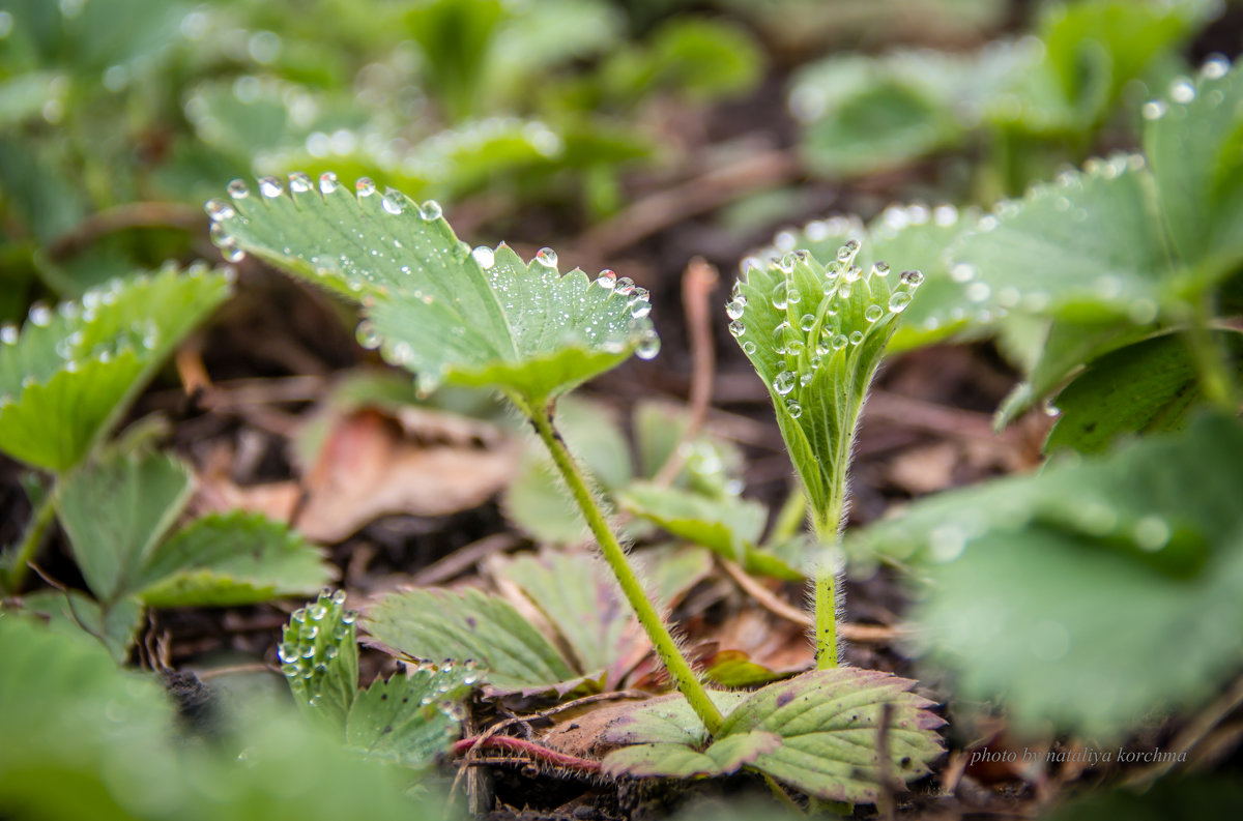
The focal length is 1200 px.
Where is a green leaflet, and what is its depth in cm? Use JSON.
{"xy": [439, 290], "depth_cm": 9.8}
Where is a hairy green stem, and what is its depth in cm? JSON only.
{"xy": [626, 576], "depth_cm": 9.9}
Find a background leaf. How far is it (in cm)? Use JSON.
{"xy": [471, 639], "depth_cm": 11.0}
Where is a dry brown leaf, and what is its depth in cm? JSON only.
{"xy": [380, 473], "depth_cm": 15.7}
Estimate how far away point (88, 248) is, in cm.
17.2
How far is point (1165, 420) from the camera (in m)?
0.102
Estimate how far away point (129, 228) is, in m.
0.174
